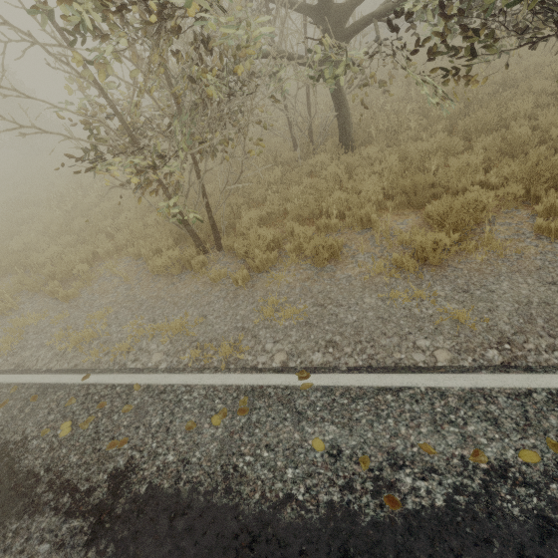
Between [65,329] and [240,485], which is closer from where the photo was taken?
[240,485]

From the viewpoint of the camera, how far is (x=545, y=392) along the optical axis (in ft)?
10.5

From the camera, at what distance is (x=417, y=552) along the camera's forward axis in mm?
2477

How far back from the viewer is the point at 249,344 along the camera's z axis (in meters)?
4.72

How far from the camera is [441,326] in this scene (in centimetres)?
421

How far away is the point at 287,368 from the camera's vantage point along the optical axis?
4185 millimetres

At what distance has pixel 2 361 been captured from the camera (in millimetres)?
5770

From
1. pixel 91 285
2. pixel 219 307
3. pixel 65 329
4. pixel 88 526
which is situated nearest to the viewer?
pixel 88 526

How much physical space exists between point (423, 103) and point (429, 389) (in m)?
9.11

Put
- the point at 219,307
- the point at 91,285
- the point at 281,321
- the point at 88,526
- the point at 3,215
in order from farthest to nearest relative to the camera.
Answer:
the point at 3,215
the point at 91,285
the point at 219,307
the point at 281,321
the point at 88,526

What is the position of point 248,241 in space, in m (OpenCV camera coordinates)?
(-0.59, -0.72, 6.12)

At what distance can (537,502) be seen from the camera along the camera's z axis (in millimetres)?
2566

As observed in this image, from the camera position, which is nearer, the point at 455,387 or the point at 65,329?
the point at 455,387

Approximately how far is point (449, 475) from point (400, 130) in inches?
338

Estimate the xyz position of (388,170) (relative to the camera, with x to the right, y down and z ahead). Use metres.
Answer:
(2.48, -2.47, 7.41)

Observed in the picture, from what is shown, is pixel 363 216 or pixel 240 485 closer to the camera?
pixel 240 485

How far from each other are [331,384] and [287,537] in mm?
1530

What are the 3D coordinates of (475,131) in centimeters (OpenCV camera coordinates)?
(477, -360, 798)

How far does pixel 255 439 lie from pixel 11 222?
43.6 feet

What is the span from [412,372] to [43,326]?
6.90m

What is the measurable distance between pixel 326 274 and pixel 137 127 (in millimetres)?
4402

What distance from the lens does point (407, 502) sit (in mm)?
2731

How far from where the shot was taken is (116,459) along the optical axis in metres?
3.59
